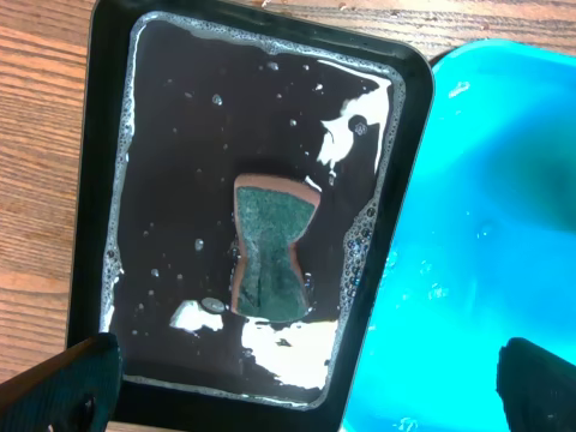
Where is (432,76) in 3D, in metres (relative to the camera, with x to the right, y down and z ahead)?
(0.078, -0.076, 0.207)

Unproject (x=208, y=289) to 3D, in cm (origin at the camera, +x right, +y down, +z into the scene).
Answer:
(-5.6, 5.2, 28.0)

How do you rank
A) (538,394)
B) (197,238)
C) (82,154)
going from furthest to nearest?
(197,238)
(82,154)
(538,394)

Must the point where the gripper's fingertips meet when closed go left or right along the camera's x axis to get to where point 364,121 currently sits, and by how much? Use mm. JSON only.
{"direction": "right", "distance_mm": 45}

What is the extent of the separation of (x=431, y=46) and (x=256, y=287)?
19.2 cm

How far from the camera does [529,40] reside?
241 millimetres

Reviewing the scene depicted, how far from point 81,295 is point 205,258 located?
3.18 inches

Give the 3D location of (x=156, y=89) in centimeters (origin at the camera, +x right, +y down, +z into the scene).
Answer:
(-8.2, -7.9, 24.9)

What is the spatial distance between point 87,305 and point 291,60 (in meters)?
0.21

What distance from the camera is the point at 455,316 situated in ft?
0.94

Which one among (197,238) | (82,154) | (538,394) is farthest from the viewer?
(197,238)

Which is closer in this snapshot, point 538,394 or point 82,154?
point 538,394

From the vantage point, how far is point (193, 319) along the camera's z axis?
285 mm

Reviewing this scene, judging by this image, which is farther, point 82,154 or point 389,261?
point 389,261

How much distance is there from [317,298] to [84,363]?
207 millimetres

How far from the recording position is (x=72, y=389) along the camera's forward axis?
79mm

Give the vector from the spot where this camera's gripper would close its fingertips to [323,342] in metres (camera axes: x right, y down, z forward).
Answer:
(0.022, 0.059, 0.191)

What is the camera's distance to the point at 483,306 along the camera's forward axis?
282 millimetres

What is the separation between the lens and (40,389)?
0.07m

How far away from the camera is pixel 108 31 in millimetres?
221

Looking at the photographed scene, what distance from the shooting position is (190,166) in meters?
0.26

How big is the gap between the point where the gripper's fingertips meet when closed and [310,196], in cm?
15.7

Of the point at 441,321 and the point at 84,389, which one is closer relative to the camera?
the point at 84,389

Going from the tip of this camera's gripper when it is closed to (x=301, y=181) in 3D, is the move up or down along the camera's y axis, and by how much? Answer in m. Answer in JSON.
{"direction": "up", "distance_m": 0.057}

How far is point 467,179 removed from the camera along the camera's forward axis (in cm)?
26.0

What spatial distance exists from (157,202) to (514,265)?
25.6 cm

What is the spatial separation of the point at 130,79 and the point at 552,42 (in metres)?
0.27
